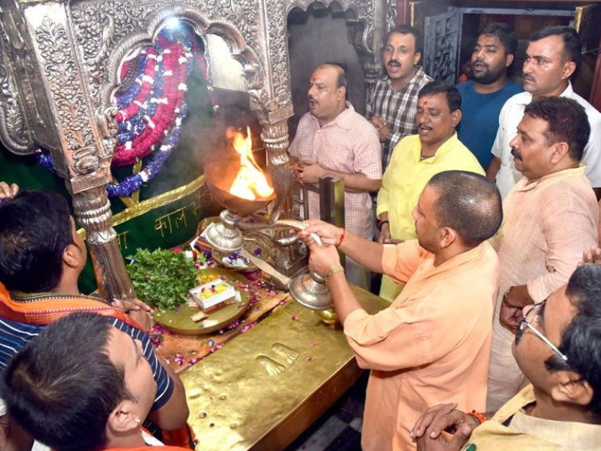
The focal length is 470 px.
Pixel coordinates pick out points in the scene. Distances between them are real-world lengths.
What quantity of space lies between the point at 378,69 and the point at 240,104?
1547 mm

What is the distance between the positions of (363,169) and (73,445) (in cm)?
316

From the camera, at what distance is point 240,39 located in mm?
3568

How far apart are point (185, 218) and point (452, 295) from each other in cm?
339

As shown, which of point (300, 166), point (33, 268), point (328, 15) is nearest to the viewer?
point (33, 268)

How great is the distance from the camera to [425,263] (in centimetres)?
233

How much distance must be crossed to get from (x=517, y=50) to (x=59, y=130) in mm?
5346

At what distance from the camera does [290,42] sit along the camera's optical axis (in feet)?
17.1

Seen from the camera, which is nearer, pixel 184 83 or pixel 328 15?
pixel 184 83

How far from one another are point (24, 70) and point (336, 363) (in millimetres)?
2644

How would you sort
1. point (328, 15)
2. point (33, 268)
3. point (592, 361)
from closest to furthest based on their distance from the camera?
point (592, 361) < point (33, 268) < point (328, 15)

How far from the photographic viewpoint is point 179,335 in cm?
331

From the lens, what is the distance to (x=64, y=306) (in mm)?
1819

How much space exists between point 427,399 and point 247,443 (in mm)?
961

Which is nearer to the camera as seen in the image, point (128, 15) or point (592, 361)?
point (592, 361)

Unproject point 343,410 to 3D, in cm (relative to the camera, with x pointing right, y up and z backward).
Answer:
(35, -151, -381)

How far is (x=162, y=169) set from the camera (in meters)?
4.49

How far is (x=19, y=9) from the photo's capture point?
2.52 meters

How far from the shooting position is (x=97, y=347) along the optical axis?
138cm

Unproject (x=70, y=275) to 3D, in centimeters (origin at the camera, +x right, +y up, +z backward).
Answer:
(-98, -21, -197)

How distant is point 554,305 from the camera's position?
1357mm

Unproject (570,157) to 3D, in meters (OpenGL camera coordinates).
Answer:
(1.51, 0.38, -2.64)

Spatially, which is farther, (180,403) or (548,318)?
(180,403)
